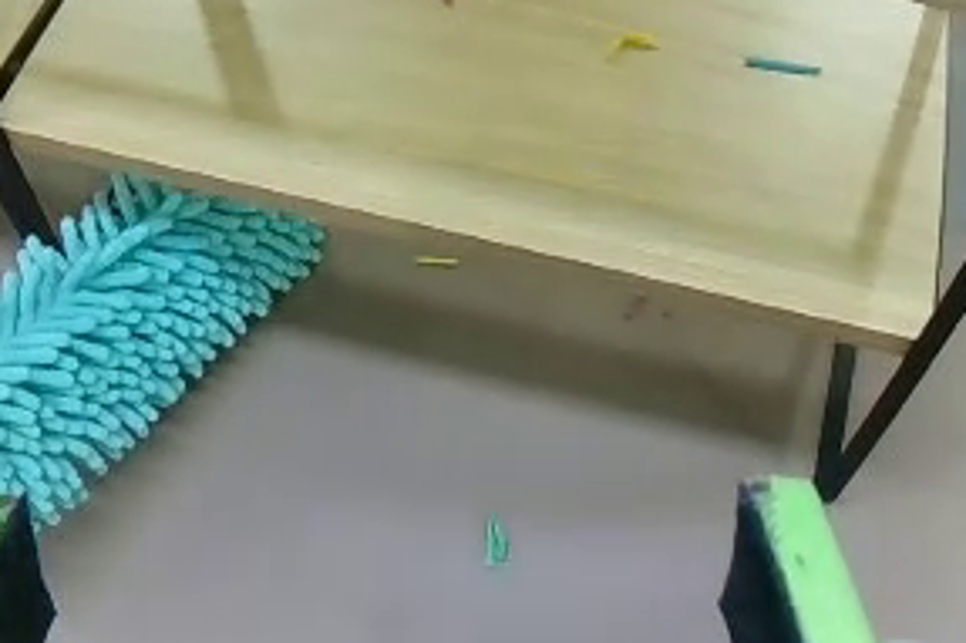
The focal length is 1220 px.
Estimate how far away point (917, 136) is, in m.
0.469
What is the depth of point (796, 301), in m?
0.433
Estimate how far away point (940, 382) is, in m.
0.575
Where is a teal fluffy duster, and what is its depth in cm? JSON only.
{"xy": [38, 388], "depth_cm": 51.4}
